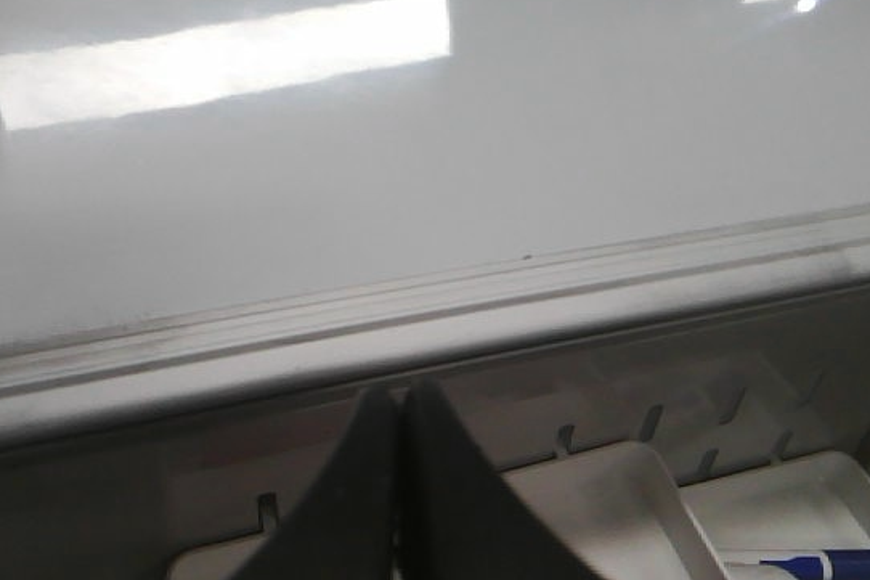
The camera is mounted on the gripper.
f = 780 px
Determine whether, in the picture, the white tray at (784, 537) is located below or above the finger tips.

below

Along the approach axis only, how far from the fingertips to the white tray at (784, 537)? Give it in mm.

200 millimetres

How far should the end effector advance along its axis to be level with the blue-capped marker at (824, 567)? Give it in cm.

17.9 centimetres

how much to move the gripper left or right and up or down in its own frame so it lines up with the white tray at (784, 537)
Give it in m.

right by 0.182 metres, down by 0.198 metres

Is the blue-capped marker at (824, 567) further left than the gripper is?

no

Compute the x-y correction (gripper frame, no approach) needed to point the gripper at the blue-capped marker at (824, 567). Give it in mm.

right by 190 millimetres, down by 196 millimetres

